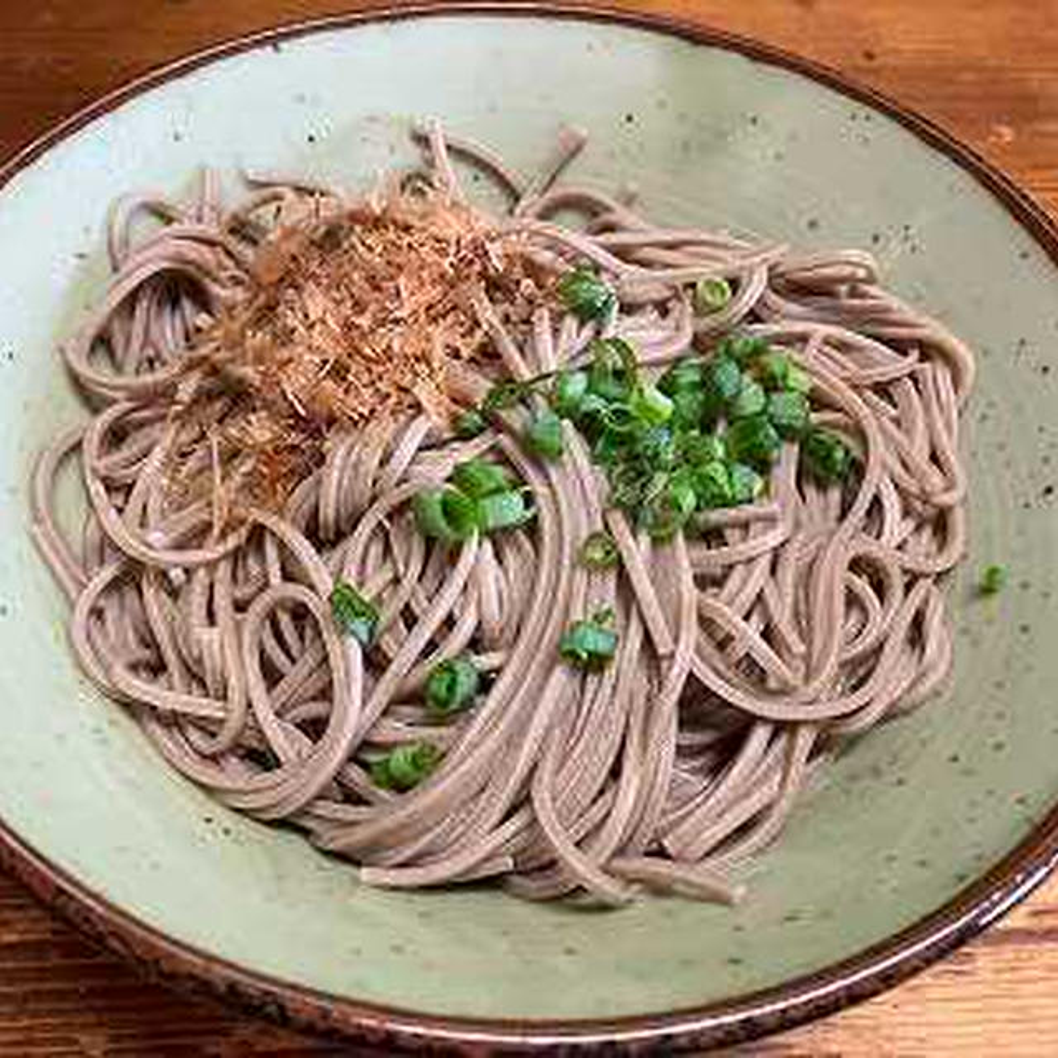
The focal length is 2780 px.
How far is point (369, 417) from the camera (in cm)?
51.7
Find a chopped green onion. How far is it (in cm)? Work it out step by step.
Position in the image: (405, 766)
Endpoints: (374, 779), (440, 751)
Size in the image = √((440 − 374)² + (779 − 751)²) = 72 px
Actual size ≈ 1.3 cm
Depth = focal length × actual size ÷ size in the image = 2780 × 1.3 ÷ 72 = 50.2 cm
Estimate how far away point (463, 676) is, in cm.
49.6
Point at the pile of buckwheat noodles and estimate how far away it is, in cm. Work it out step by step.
Position in the image: (503, 602)
Endpoints: (33, 529), (939, 589)
Size in the image = √((939 − 33)² + (589 − 529)²) = 908 px
Actual size ≈ 16.8 cm
Depth = focal length × actual size ÷ size in the image = 2780 × 16.8 ÷ 908 = 51.4 cm
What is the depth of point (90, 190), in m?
0.546
